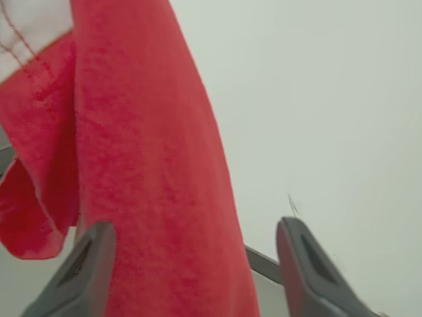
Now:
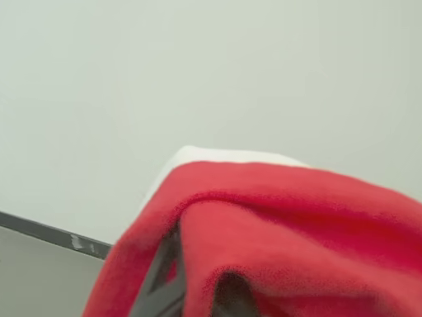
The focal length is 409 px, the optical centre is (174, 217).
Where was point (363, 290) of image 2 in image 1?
moved
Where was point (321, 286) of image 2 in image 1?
moved
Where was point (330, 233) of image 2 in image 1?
moved
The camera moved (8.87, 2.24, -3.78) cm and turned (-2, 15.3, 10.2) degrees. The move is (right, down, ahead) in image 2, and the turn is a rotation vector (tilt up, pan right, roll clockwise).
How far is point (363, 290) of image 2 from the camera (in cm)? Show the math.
Same point in image 1: it moved, so can't triangulate
Depth by eye ≈ 8.0 cm
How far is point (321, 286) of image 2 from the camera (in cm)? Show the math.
Same point in image 1: it moved, so can't triangulate
Depth by eye ≈ 8.0 cm
